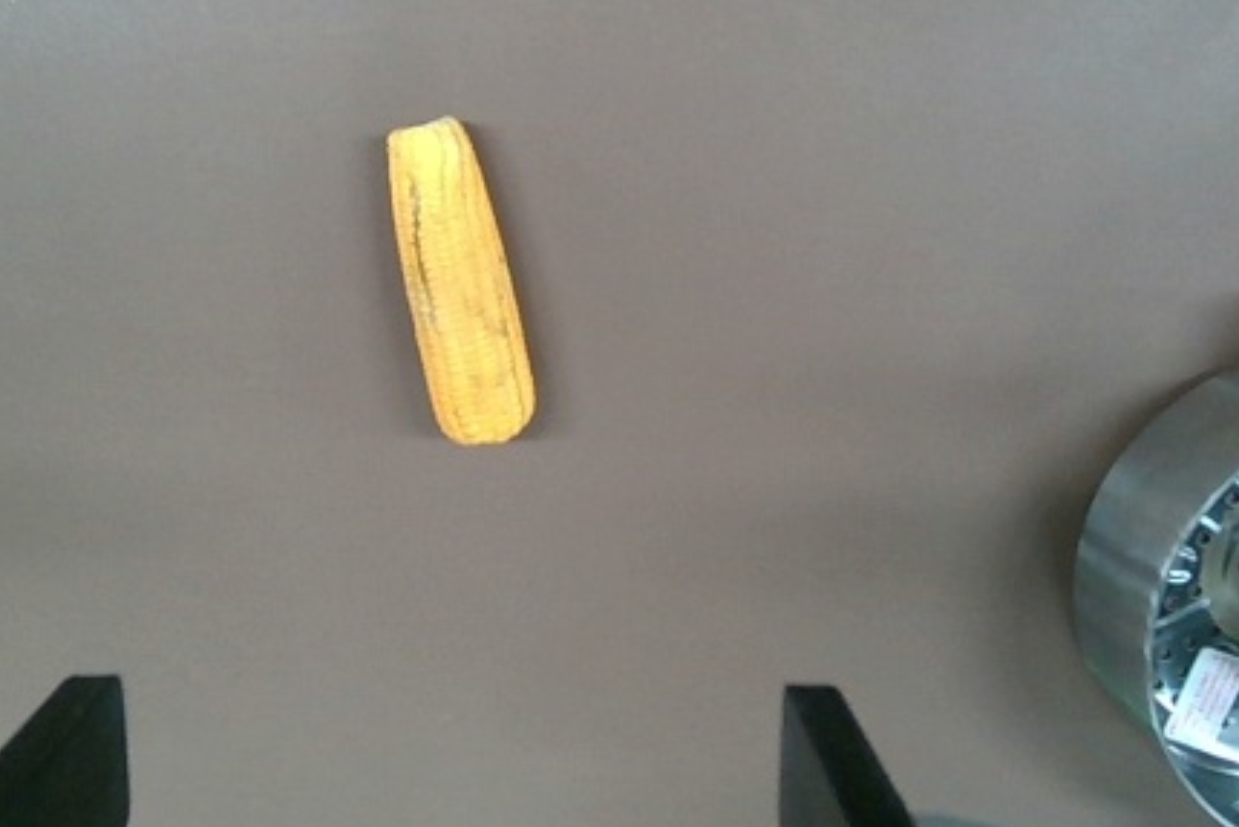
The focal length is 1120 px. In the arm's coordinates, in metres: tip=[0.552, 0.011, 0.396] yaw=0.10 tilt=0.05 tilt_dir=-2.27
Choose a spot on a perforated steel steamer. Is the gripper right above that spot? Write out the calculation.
Perforated steel steamer: at (1185, 502)
Spot straight below the gripper: (535, 304)
Gap right in the picture ≈ 0.292 m
Gap up in the picture ≈ -0.084 m
Picture right, in the arm's axes = (cos(yaw), sin(yaw)) = (cos(0.10), sin(0.10)) = (0.995, 0.100)
Picture up, in the arm's axes = (-sin(yaw), cos(yaw)) = (-0.100, 0.995)
Move = gap right × picture right + gap up × picture up = 0.292 × (0.995, 0.100) + (-0.084) × (-0.100, 0.995) = (0.299, -0.054) m
Goal = tip + move = (0.552, 0.011) + (0.299, -0.054) = (0.851, -0.043) m
Distance to move = √(0.299² + (-0.054)²) = 0.304 m
Lined up (within 0.02 m)? 0.304 ≥ 0.02, so no
